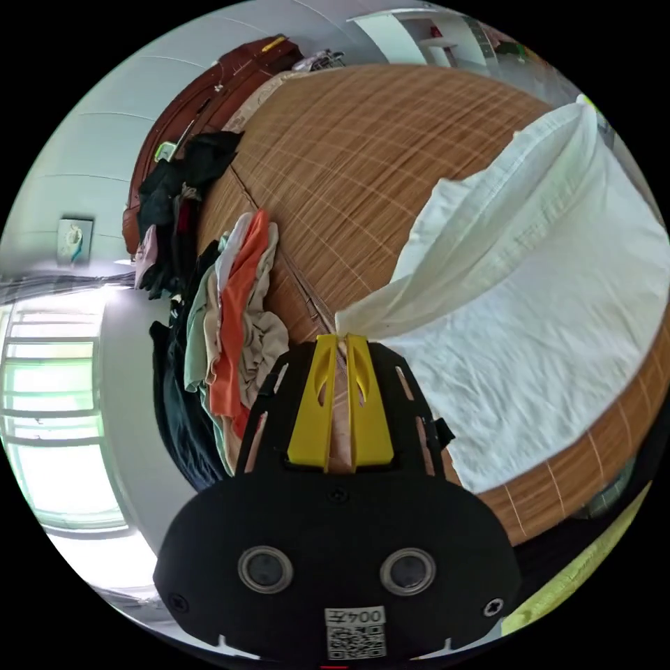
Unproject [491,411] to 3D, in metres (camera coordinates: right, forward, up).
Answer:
(0.182, 0.183, -0.083)

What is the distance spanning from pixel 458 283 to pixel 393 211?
0.153 m

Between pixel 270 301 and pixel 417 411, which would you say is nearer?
pixel 417 411

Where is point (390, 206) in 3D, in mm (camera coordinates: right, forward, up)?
(83, 265, 216)

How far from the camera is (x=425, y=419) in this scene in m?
0.073

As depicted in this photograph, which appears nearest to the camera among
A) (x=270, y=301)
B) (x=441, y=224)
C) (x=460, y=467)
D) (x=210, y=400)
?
(x=460, y=467)

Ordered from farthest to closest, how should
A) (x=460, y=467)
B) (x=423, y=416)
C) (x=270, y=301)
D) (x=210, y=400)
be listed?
(x=270, y=301), (x=210, y=400), (x=460, y=467), (x=423, y=416)

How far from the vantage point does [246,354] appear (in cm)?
37.5

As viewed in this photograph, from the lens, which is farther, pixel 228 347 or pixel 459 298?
pixel 228 347

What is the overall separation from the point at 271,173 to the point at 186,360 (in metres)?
0.572

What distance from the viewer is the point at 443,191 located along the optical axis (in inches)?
8.41

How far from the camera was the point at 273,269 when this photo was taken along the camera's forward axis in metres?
0.410

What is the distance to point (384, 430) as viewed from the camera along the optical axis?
0.069m

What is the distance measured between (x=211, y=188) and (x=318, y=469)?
53.75 inches

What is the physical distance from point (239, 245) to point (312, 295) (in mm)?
236

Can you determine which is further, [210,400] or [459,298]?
[210,400]

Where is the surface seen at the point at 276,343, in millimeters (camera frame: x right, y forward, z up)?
(-118, 360, -4)

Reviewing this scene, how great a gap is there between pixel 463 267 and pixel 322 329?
237 mm

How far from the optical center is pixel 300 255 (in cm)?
36.6

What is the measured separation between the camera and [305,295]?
35.9cm

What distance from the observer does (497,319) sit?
185mm

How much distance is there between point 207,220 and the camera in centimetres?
73.0

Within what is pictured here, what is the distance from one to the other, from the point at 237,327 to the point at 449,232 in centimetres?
39.1
